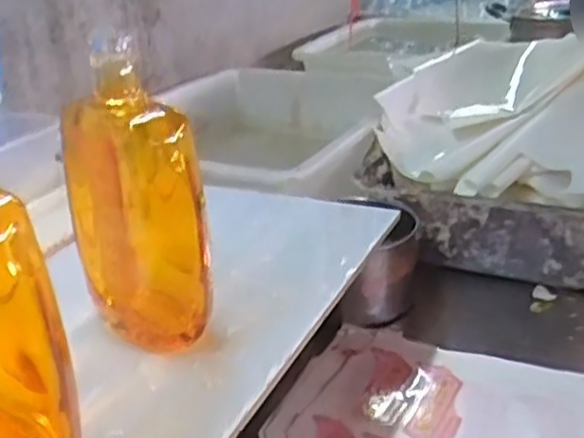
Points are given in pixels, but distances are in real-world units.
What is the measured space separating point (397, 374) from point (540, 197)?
0.35 metres

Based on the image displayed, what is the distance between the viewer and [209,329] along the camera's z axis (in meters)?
0.47

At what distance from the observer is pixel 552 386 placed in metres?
0.60

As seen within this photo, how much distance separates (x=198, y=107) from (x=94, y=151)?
0.88m

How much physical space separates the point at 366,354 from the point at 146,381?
0.28 meters

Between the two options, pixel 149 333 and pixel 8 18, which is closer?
pixel 149 333

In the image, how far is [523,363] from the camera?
0.64 m

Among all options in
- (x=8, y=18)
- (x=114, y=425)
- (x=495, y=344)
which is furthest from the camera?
(x=8, y=18)

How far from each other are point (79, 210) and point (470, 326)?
410mm

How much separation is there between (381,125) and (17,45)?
0.46 m

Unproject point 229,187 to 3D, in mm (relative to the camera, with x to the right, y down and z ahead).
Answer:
(-65, -33, 746)

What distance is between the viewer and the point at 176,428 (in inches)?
15.59

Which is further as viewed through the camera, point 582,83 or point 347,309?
point 582,83

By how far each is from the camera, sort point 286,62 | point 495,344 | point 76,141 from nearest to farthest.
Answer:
point 76,141, point 495,344, point 286,62

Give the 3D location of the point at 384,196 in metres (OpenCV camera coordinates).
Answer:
(0.101, -0.024, 0.781)

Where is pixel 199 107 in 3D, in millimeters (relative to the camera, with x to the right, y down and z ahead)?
(-168, -203, 1300)

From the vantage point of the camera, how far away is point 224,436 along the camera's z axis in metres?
0.38

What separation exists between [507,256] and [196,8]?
657 mm

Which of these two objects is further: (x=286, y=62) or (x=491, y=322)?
(x=286, y=62)

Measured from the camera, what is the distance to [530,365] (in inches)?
24.84

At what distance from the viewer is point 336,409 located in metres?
0.59

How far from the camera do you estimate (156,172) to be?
470 millimetres

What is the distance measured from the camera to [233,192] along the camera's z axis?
716 millimetres
